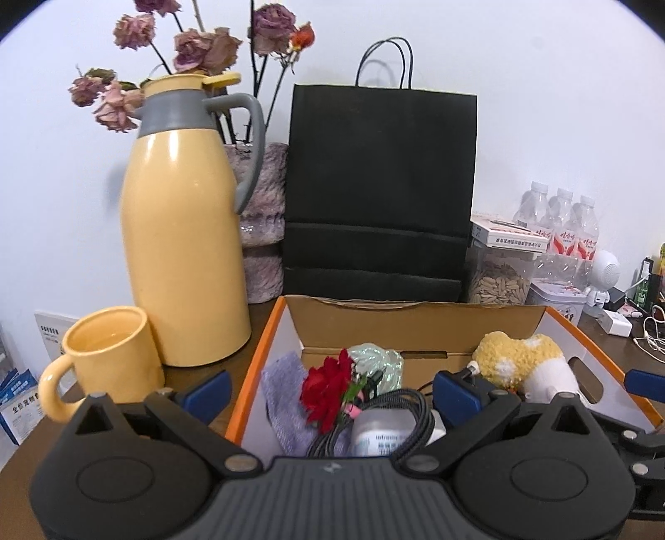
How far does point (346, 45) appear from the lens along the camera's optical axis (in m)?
0.386

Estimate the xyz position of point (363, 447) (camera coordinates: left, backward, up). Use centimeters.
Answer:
(-1.9, -17.6, -9.2)

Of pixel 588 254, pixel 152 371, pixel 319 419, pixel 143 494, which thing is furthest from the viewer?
pixel 588 254

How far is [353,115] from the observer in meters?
0.357

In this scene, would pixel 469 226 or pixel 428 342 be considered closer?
pixel 428 342

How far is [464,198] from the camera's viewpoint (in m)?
0.367

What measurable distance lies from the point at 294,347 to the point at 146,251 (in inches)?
7.19

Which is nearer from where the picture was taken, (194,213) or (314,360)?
(194,213)

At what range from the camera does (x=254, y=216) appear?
405 millimetres

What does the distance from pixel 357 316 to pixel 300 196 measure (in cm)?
18.7

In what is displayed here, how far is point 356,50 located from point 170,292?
468 mm

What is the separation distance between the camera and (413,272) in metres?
0.423

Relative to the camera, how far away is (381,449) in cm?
17.1

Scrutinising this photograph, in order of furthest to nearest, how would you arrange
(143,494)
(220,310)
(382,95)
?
(382,95), (220,310), (143,494)

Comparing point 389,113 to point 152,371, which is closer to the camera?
point 152,371

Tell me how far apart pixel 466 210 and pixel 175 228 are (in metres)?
0.350

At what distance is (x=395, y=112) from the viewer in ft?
1.139

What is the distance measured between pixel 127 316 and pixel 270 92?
1.357 feet

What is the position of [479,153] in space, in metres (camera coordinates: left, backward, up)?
(-0.250, -0.443, 0.251)

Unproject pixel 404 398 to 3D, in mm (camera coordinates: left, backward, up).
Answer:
(-49, -200, -67)

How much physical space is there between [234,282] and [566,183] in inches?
23.74

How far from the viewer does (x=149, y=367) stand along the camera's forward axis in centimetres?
25.1

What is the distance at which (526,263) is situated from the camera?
386mm
